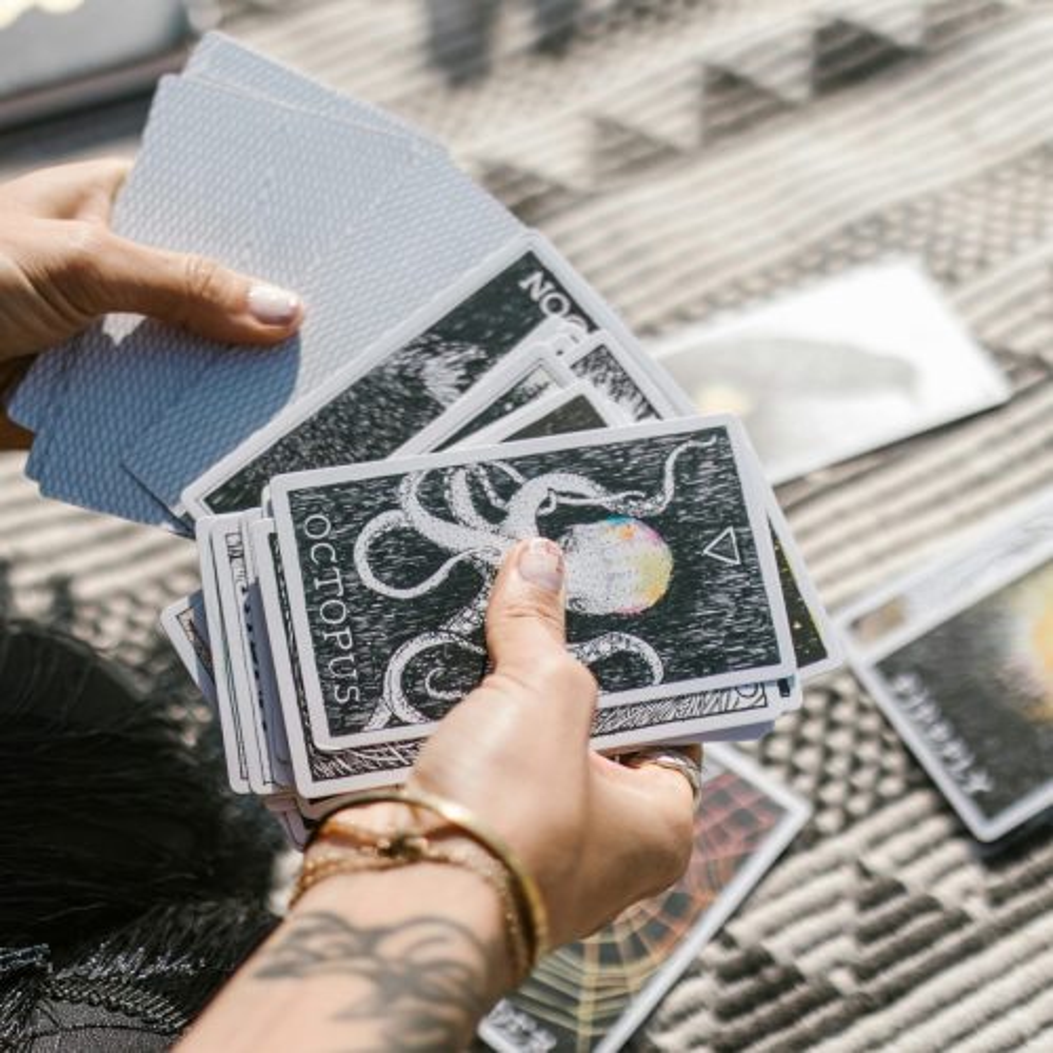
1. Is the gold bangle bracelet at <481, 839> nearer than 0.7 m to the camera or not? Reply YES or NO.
YES
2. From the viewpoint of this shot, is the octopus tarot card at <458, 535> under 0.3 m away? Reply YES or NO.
NO
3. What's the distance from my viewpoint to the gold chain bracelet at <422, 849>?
~0.418 m
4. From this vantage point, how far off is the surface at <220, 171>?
~0.570 m
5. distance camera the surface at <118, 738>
~0.554 m
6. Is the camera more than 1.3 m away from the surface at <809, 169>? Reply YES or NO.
NO
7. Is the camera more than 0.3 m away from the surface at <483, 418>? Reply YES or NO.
YES
